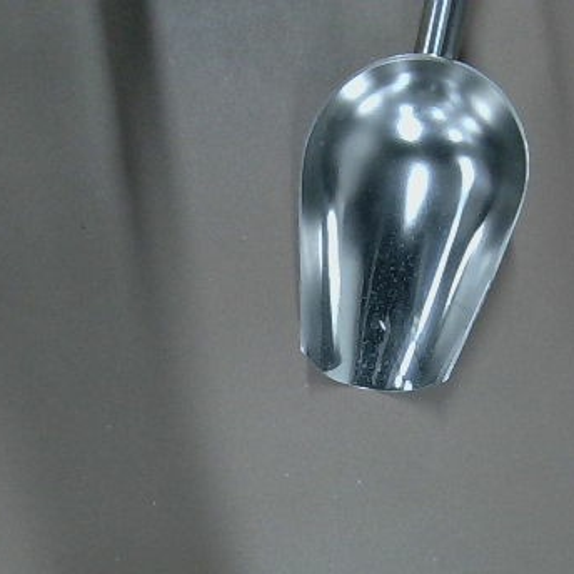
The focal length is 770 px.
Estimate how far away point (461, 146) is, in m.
0.330
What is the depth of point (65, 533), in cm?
37.9
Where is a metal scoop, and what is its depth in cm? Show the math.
Position in the image: (414, 166)
Endpoints: (413, 54), (413, 389)
Apparent size = 389 - 54 = 335 px
Physical size ~ 14.3 cm
Depth = focal length * physical size / apparent size = 770 * 14.3 / 335 = 32.9 cm
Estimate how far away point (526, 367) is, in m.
0.373
